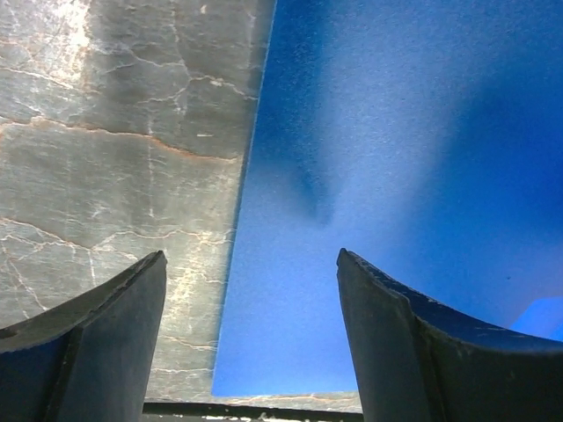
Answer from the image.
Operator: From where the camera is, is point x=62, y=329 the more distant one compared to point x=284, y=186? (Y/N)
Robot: N
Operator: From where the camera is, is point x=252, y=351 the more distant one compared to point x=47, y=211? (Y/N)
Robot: Y
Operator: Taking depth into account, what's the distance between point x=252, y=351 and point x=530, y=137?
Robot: Around 177 millimeters
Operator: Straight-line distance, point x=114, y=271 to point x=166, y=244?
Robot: Around 28 millimeters
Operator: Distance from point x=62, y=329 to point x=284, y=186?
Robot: Around 100 millimeters
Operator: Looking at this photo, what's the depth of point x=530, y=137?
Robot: Around 165 millimeters
